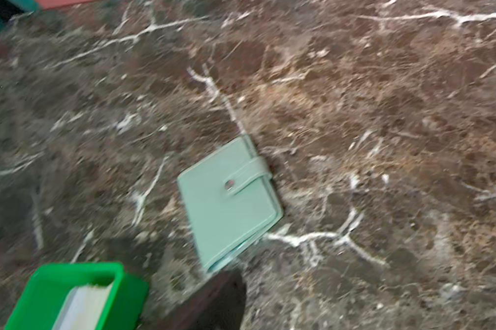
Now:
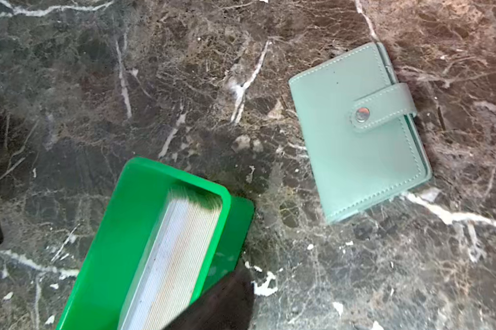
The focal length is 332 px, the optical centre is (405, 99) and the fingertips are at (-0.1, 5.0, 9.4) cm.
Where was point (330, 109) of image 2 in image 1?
[206, 188]
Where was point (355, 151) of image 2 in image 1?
[225, 212]
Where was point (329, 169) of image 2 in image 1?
[206, 231]
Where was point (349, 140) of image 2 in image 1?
[220, 205]
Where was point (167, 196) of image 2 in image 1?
[70, 291]
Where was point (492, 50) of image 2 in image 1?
[321, 122]
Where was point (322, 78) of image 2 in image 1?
[202, 169]
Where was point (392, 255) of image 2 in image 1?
[258, 283]
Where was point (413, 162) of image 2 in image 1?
[268, 208]
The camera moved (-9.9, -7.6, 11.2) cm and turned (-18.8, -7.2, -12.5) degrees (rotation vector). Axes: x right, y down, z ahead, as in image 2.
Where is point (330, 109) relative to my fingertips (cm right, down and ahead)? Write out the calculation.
In image 1: (206, 188)
Lens distortion: small
With the camera's turn undone = (206, 188) rotated by (18.8, 7.2, 12.5) degrees = (259, 38)
Disparity in x = 259 - 330 = -71 px
Pixels from centre = 259 - 405 = -146 px
Depth = (focal length * move right - pixels from centre * move ahead) / disparity = (332 * (-9.9) - (-146) * 11.2) / (-71) = (-3286.8 - (-1635.2)) / (-71) = -1651.6 / (-71) = 23.3 cm
Right of the camera = (x - centre x) * depth / focal length = (330 - 405) * 23.3 / 332 = -5.3 cm
Down from the camera = (y - centre y) * depth / focal length = (109 - 99) * 23.3 / 332 = 0.7 cm
Offset = (right, down, depth) - fingertips = (-5.3, 0.7, 23.3) - (-0.1, 5.0, 9.4) = (-5.2, -4.3, 13.9) cm
Is that point where the fingertips would close? no
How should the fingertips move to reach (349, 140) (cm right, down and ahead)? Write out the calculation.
In image 1: (220, 205)
Lens distortion: small, but non-square pixels can throw off triangulation
Estimated depth ~ 23.2 cm
Right of the camera ~ -3.9 cm
Down from the camera ~ 2.6 cm
Offset = (right, down, depth) - fingertips = (-3.9, 2.6, 23.2) - (-0.1, 5.0, 9.4) = (-3.8, -2.4, 13.8) cm
Is that point where the fingertips would close? no
